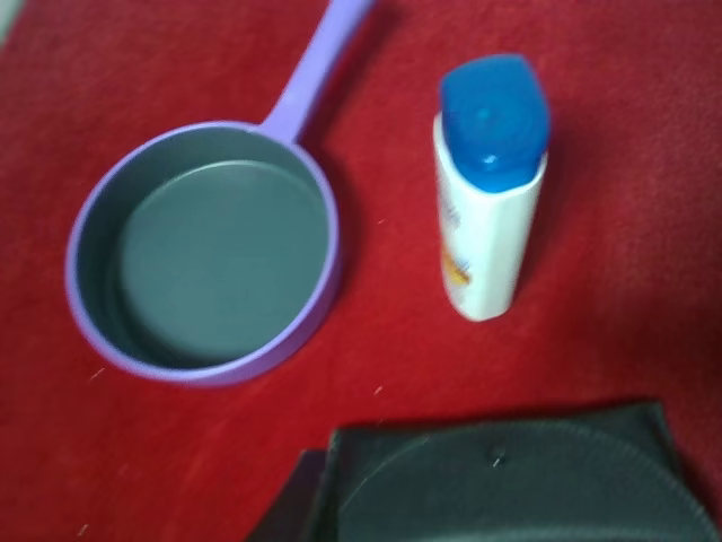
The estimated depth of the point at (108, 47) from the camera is 0.459 m.
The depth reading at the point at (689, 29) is 0.413 m.
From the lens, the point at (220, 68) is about 0.442 m away.
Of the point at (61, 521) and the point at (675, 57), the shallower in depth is the point at (61, 521).
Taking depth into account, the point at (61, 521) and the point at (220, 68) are 0.279 m apart.
